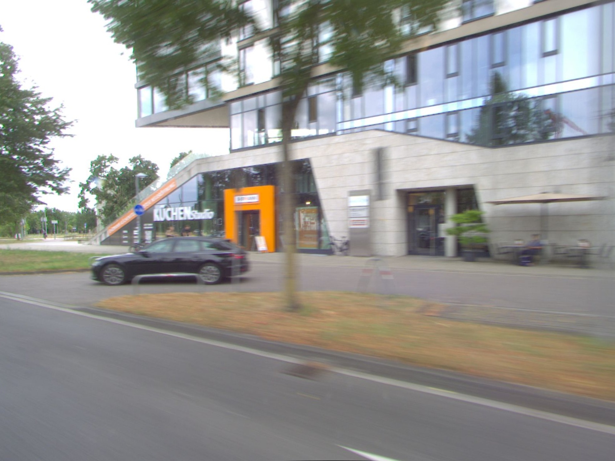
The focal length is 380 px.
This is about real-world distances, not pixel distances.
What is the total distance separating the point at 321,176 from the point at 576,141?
12413mm

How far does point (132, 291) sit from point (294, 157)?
21.6ft

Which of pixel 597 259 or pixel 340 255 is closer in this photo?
pixel 597 259

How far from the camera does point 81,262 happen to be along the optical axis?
1863 cm

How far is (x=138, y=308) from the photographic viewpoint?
7.48 m

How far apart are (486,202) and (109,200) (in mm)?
78115

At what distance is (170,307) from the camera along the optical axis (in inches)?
295

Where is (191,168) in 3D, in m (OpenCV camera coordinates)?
(-8.62, -4.41, 28.87)

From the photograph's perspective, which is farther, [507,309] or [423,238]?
[423,238]

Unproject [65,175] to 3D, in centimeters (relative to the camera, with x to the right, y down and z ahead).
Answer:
(-1340, -292, 2191)

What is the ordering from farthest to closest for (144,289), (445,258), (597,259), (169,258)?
(445,258)
(597,259)
(169,258)
(144,289)

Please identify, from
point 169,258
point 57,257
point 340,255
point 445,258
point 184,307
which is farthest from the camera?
point 57,257

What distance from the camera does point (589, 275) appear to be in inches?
463

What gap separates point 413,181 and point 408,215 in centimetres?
245

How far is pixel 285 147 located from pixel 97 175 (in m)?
82.2

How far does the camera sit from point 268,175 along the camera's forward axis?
36526mm

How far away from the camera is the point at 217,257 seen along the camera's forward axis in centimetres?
1198

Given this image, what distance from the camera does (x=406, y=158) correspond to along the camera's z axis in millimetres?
18955

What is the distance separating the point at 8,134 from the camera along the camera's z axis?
20.0 meters

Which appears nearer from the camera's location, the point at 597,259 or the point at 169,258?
the point at 169,258

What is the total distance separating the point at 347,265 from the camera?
16.6 metres

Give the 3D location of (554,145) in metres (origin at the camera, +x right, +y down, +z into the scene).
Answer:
(10.29, -3.40, 15.18)

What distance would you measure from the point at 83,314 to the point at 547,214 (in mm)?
16547
